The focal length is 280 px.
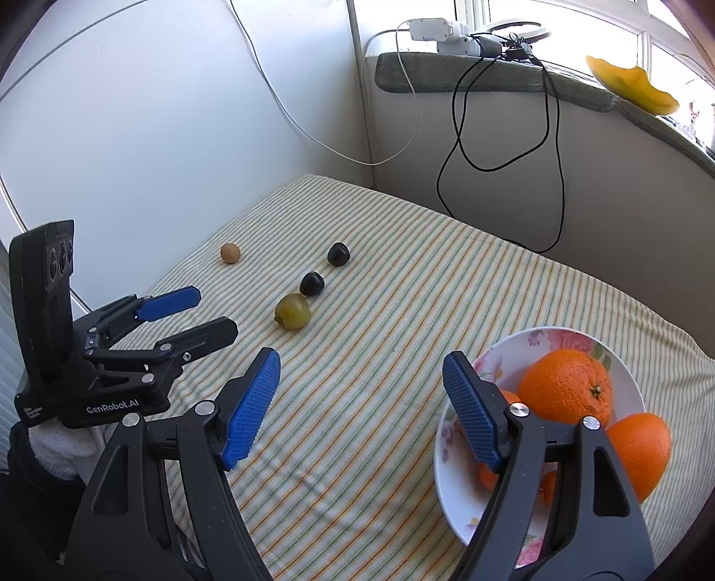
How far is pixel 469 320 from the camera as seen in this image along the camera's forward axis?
225mm

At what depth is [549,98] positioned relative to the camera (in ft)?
0.833

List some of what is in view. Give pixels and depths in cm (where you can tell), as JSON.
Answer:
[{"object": "power strip", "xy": [428, 29]}, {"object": "green fruit", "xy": [293, 311], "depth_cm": 23.4}, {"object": "flowered bowl", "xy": [558, 339], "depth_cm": 16.7}]

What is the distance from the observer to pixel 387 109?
460mm

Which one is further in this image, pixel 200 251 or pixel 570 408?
pixel 200 251

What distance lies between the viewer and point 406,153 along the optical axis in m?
0.500

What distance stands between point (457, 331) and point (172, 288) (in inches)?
13.67

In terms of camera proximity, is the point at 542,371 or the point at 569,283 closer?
the point at 542,371

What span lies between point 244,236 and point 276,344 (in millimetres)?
191

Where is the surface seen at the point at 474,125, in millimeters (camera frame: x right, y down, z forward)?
(190, -257, 370)

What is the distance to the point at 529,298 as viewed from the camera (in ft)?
0.749

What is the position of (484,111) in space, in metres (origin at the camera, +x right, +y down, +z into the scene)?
(0.199, -0.271, 0.341)

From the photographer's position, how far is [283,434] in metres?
0.178

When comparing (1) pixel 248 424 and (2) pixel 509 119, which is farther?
(2) pixel 509 119

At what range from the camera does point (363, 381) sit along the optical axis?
0.671ft

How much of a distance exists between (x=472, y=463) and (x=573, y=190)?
424 mm

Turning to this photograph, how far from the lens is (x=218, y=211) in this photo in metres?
0.375

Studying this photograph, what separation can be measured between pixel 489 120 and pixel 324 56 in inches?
12.09
